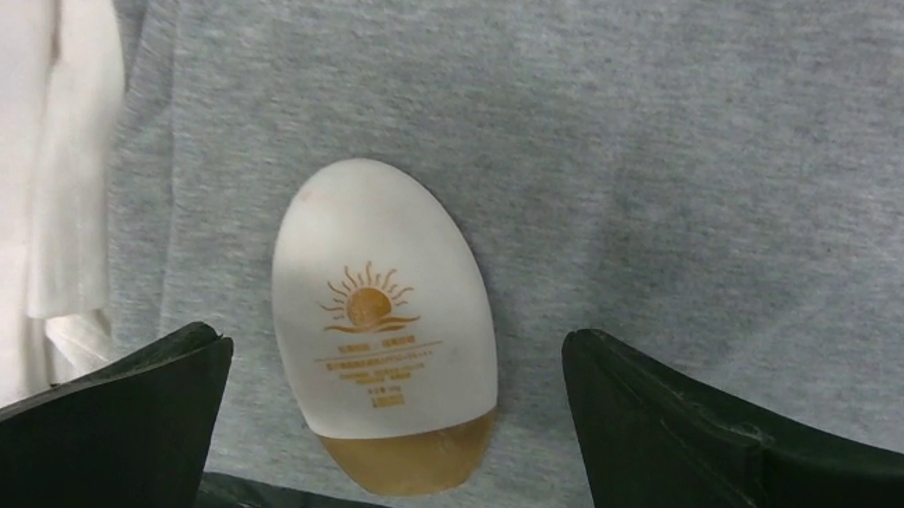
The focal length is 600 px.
**Question:** Ignoring left-right and up-down, how far ahead of the fingers along the tool axis is the white bottle located at 377,292 (cm)? Format: JSON
**Answer:** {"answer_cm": 1.4}

**Question:** The white bottle located at 377,292, left or right of the fingertips, and how much (cm)? Format: JSON Positive means left.
**Answer:** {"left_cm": 0.4}

